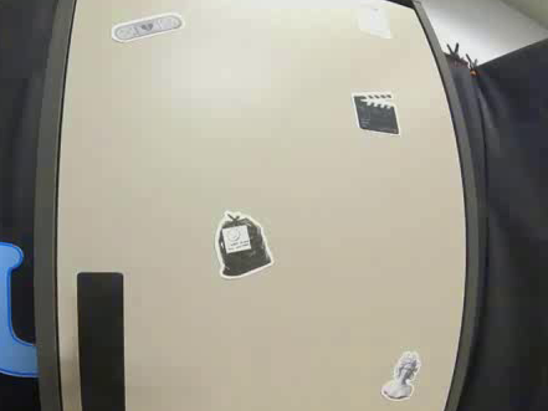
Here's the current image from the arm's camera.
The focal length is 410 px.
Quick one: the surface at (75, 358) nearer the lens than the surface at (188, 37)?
Yes
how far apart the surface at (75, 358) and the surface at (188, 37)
About 0.288 m
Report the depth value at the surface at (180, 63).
About 0.289 m
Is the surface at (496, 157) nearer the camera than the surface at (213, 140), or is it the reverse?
The surface at (213, 140)
